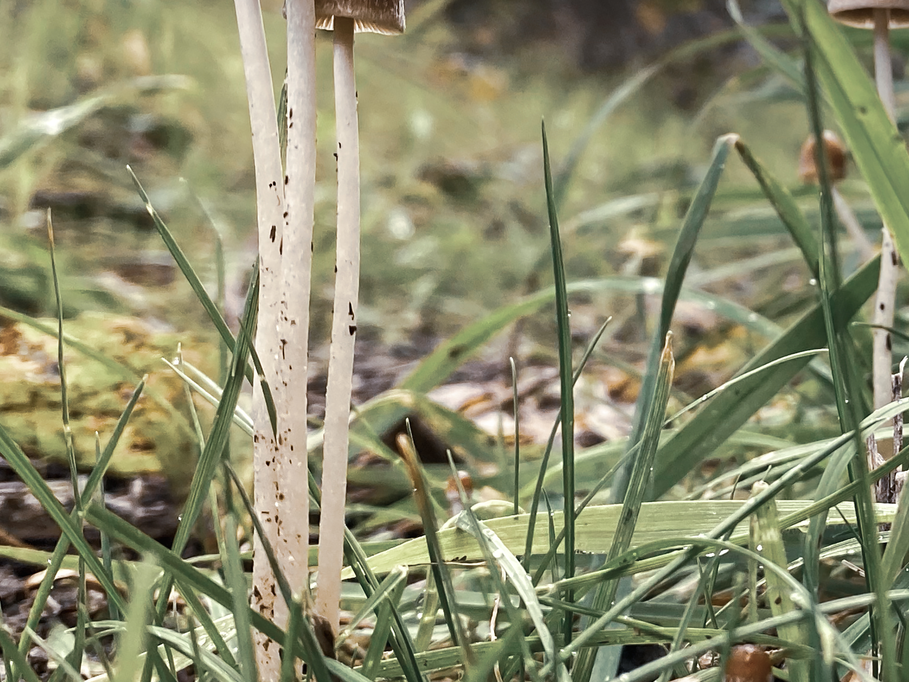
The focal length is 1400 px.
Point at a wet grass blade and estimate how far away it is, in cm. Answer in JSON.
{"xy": [667, 318], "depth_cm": 16.5}
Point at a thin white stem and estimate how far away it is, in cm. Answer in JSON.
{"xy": [295, 219], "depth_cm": 15.2}
